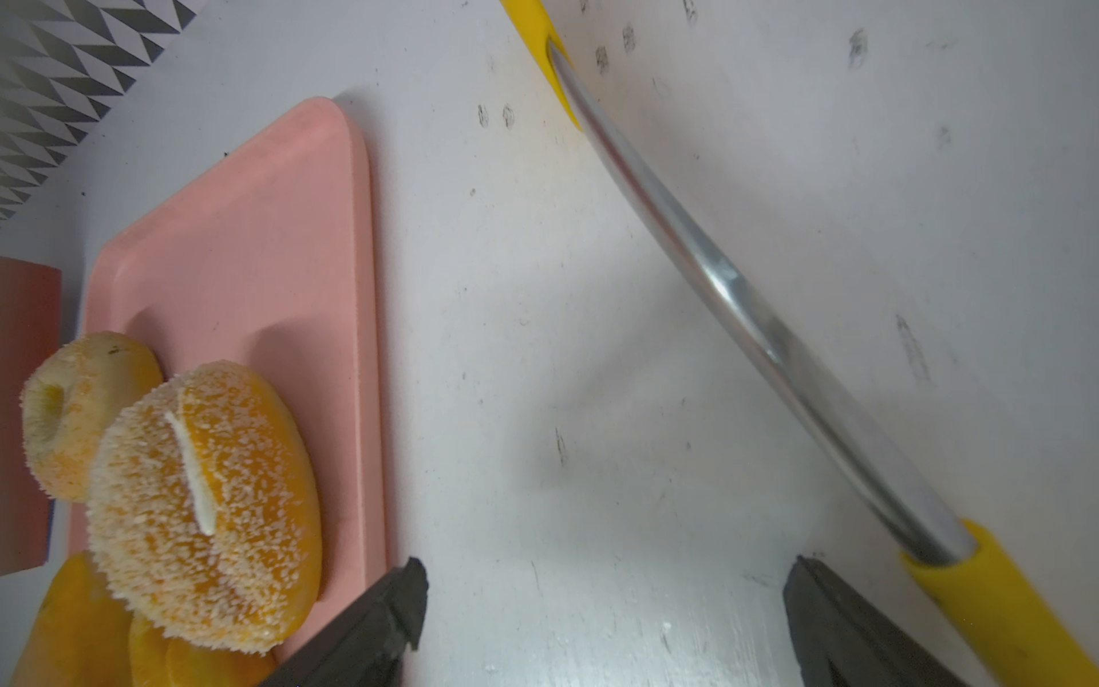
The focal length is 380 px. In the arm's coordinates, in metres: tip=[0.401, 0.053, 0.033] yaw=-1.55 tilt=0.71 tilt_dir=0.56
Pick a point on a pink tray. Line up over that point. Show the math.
Pink tray: pixel (237, 238)
Spot straight below the gripper: (617, 549)
Error right in the picture ~ -0.217 m
Error up in the picture ~ 0.126 m
Picture right, in the arm's axes = (cos(yaw), sin(yaw)) = (cos(-1.55), sin(-1.55)) = (0.021, -1.000)
Picture up, in the arm's axes = (-sin(yaw), cos(yaw)) = (1.000, 0.021)
Move = error right * picture right + error up * picture up = -0.217 * (0.021, -1.000) + 0.126 * (1.000, 0.021) = (0.121, 0.220) m
Target = tip + move = (0.401, 0.053) + (0.121, 0.220) = (0.522, 0.273) m
Distance to move = sqrt(0.121**2 + 0.220**2) = 0.251 m
Lined up before the move (within 0.02 m)? 0.251 >= 0.02, so no
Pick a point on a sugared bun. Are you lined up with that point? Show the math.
Sugared bun: pixel (201, 505)
Spot straight below the gripper: (617, 549)
Error right in the picture ~ -0.128 m
Error up in the picture ~ 0.009 m
Picture right, in the arm's axes = (cos(yaw), sin(yaw)) = (cos(-1.55), sin(-1.55)) = (0.021, -1.000)
Picture up, in the arm's axes = (-sin(yaw), cos(yaw)) = (1.000, 0.021)
Move = error right * picture right + error up * picture up = -0.128 * (0.021, -1.000) + 0.009 * (1.000, 0.021) = (0.006, 0.128) m
Target = tip + move = (0.401, 0.053) + (0.006, 0.128) = (0.407, 0.181) m
Distance to move = sqrt(0.006**2 + 0.128**2) = 0.128 m
Lined up (within 0.02 m)? 0.128 >= 0.02, so no
